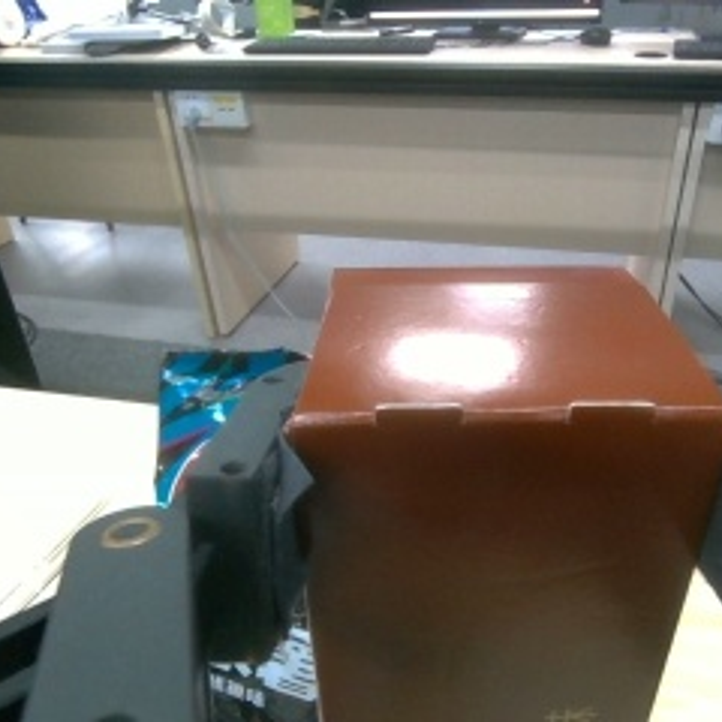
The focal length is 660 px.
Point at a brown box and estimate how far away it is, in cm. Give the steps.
Location: (512, 419)
Edges: (314, 494), (714, 494)
Apparent size = 714 - 314 = 400 px
Physical size ≈ 5.1 cm
Depth = focal length × physical size / apparent size = 660 × 5.1 / 400 = 8.4 cm
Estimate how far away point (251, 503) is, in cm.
7.1
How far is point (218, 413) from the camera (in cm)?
22.7
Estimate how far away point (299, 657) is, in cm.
19.4
